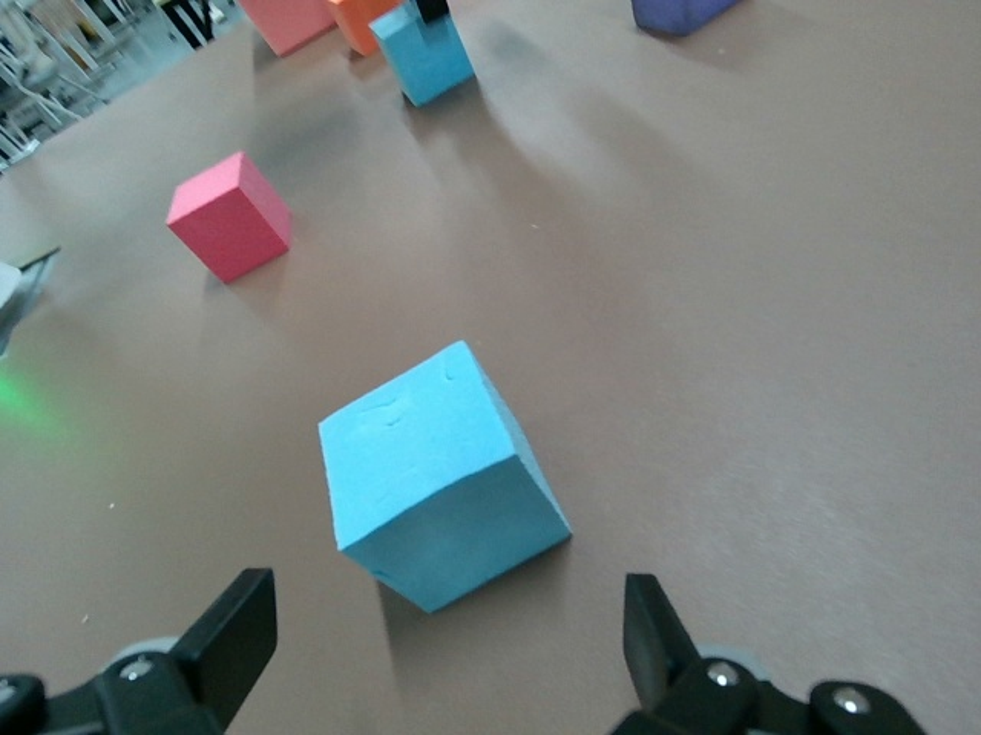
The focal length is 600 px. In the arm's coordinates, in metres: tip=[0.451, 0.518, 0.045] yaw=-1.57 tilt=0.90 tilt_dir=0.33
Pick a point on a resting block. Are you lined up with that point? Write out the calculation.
Resting block: at (440, 496)
Going straight down, the gripper lands at: (523, 640)
Offset right in the image ≈ -0.005 m
Offset up in the image ≈ 0.028 m
Image right, in the arm's axes = (cos(yaw), sin(yaw)) = (cos(-1.57), sin(-1.57)) = (0.001, -1.000)
Image up, in the arm's axes = (-sin(yaw), cos(yaw)) = (1.000, 0.001)
Move = offset right × image right + offset up × image up = -0.005 × (0.001, -1.000) + 0.028 × (1.000, 0.001) = (0.028, 0.005) m
New position = tip + move = (0.451, 0.518) + (0.028, 0.005) = (0.479, 0.523) m
Length of the move = √(0.028² + 0.005²) = 0.028 m
Lined up (within 0.02 m)? 0.028 ≥ 0.02, so no
